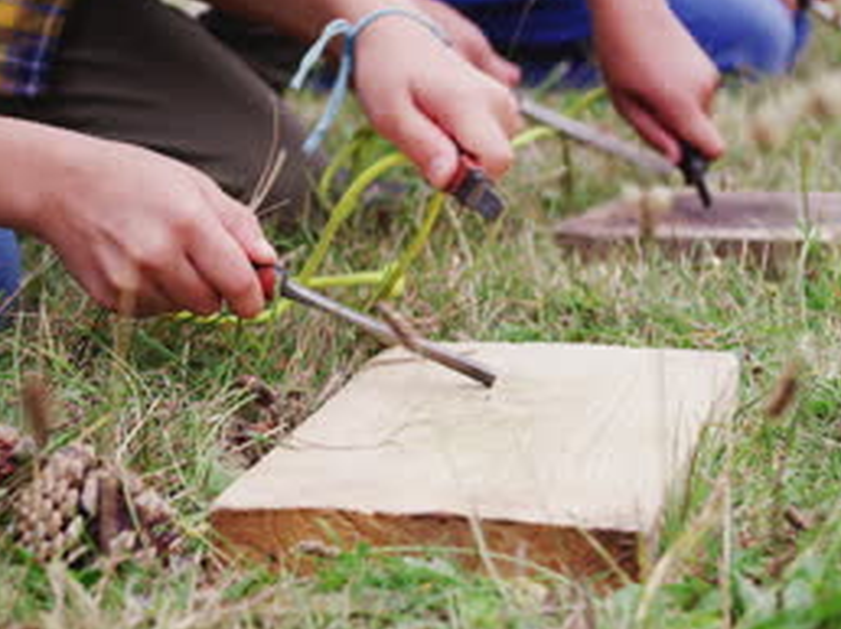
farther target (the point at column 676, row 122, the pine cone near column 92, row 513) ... point at column 676, row 122
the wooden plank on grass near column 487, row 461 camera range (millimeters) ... 931
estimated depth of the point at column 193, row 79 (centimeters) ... 135.0
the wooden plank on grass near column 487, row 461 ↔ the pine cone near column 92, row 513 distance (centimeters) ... 14.7
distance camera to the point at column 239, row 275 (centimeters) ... 95.5
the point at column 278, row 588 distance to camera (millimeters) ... 874
